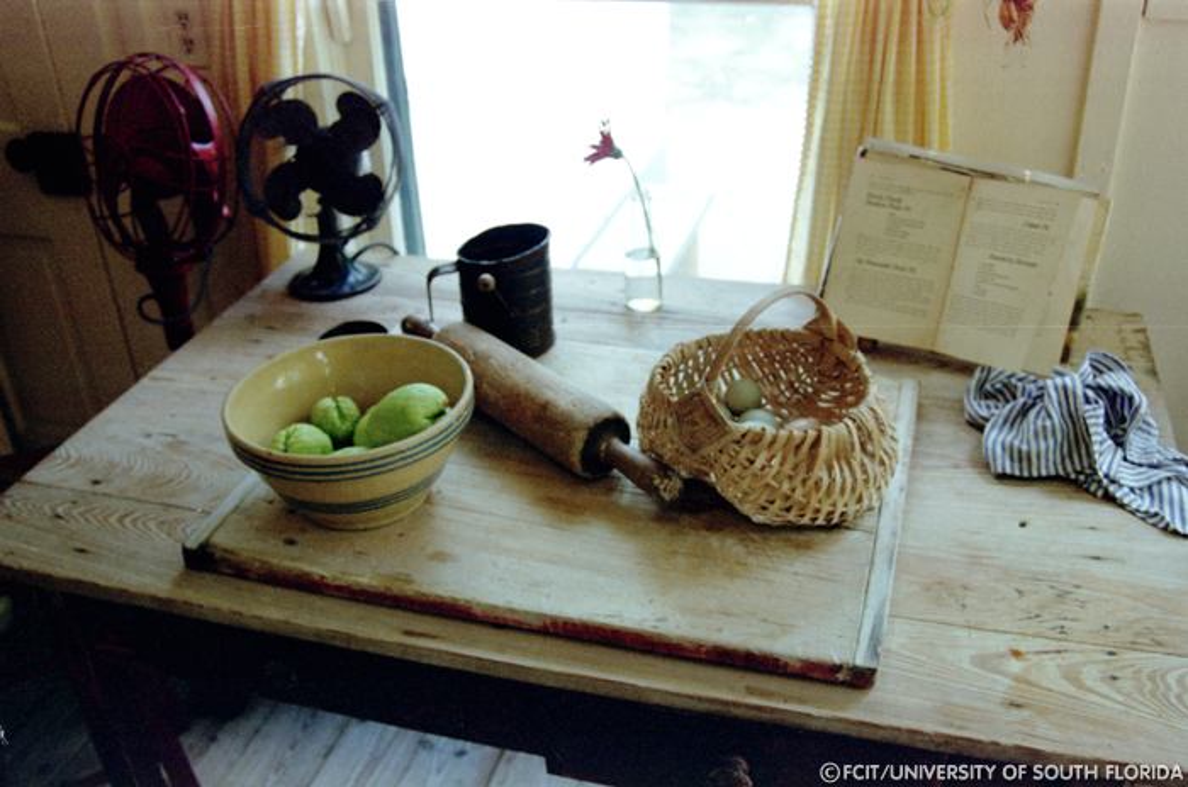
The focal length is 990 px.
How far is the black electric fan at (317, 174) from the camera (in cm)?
151.5
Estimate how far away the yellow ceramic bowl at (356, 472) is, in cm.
103.2
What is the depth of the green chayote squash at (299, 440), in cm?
101.7
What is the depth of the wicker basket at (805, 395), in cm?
97.9
